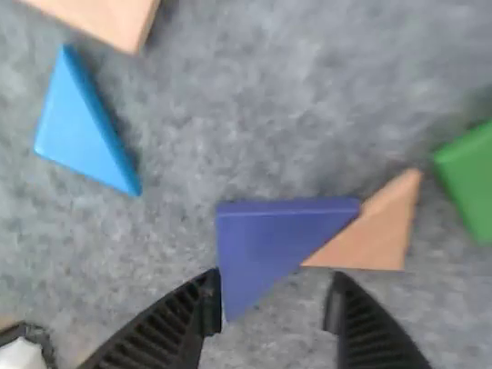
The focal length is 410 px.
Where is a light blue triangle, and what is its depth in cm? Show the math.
Position in the image: (77, 138)
Edges: (36, 152), (107, 117)
Apparent size = sqrt((107 - 36)^2 + (152 - 117)^2) = 79 px
Real size ≈ 2.5 cm
Distance = focal length * real size / apparent size = 410 * 2.5 / 79 = 13.0 cm
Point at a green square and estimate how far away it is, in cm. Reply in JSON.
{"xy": [486, 168], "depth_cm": 12.8}
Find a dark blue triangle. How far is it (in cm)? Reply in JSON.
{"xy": [266, 238], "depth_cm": 14.0}
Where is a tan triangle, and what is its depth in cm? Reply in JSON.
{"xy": [373, 243], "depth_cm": 13.9}
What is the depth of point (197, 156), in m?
0.137
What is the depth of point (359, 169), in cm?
13.7
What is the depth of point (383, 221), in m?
0.136
